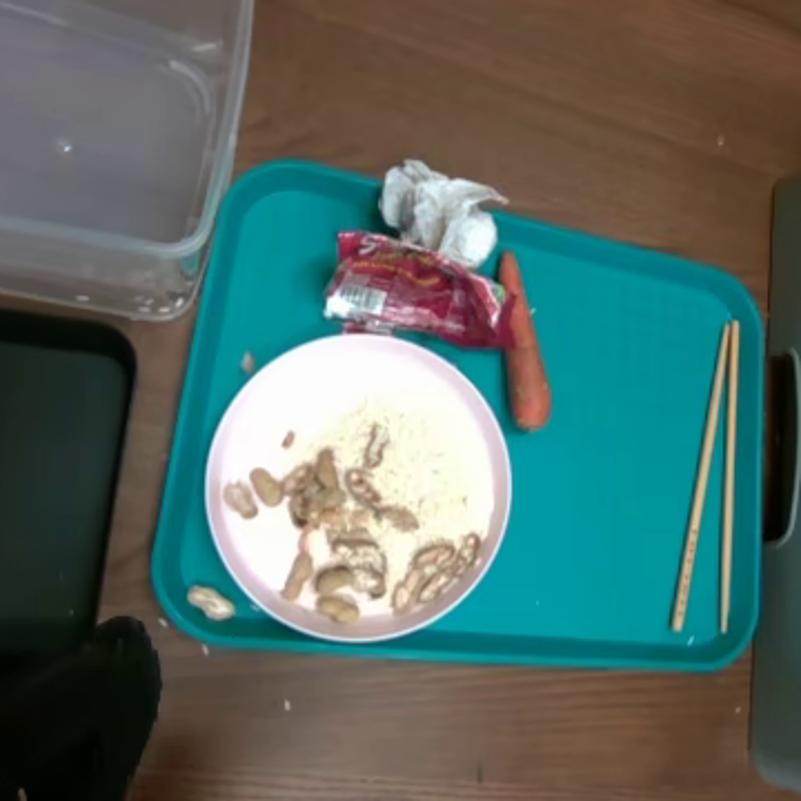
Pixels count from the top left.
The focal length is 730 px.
1. fingertips to the white plate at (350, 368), forward component along the approach axis only?
about 348 millimetres
2. How far forward must the end effector still travel before its fingertips draw even with the teal tray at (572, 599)?
about 317 millimetres
3. do i go right to grab the white plate? (Y/N)
N
